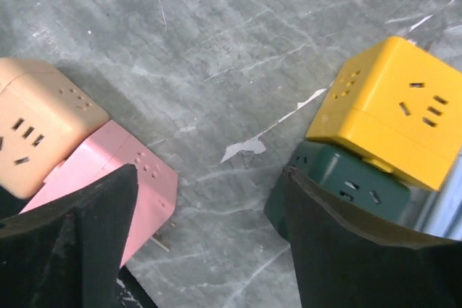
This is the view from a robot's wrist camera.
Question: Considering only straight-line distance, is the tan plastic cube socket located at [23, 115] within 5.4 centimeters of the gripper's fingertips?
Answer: no

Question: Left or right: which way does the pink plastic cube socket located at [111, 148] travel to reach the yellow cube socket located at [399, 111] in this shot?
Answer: right

